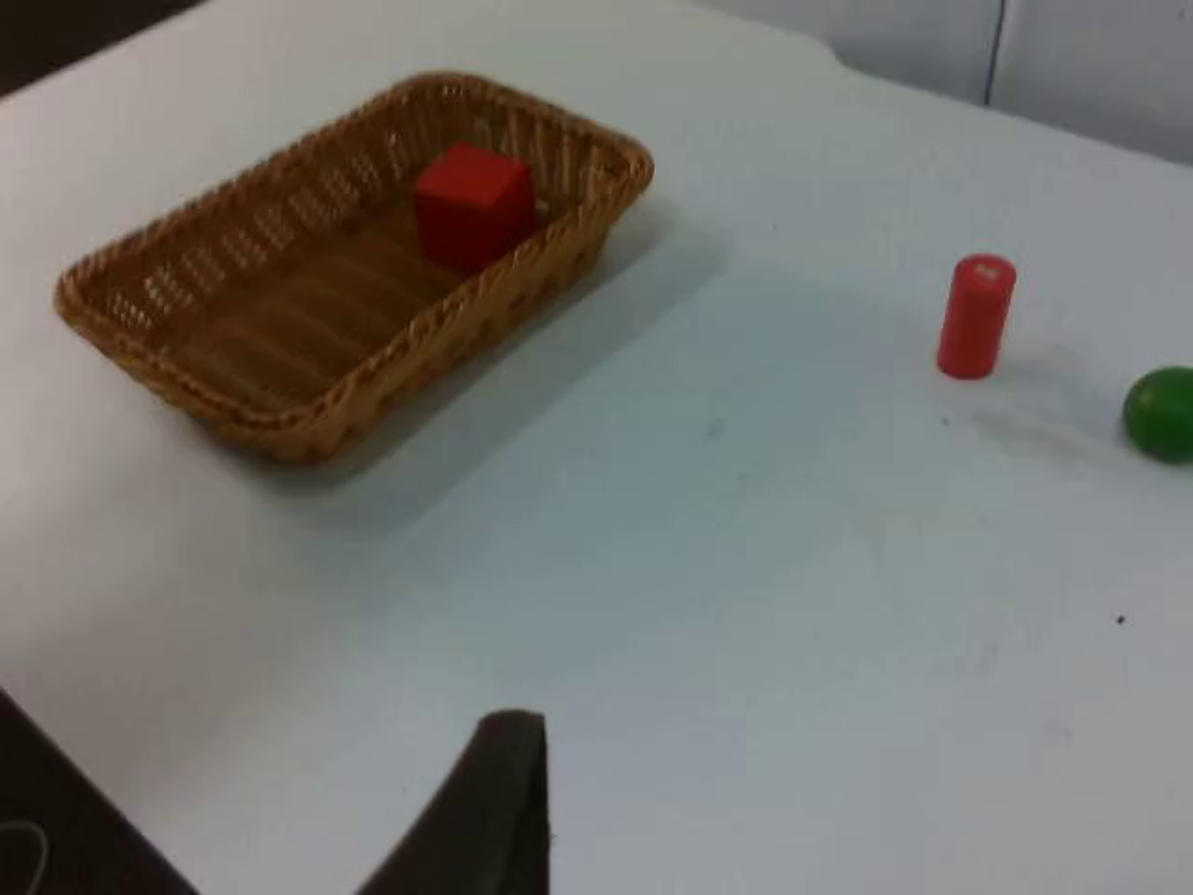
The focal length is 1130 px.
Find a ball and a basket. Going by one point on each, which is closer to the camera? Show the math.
Ball: at (1165, 413), depth ~ 51.6 cm
Basket: at (468, 308), depth ~ 56.8 cm
Depths: 51.6 < 56.8
Closer: ball
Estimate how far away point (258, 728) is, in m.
0.470
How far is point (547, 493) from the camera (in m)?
0.549
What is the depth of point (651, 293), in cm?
65.2
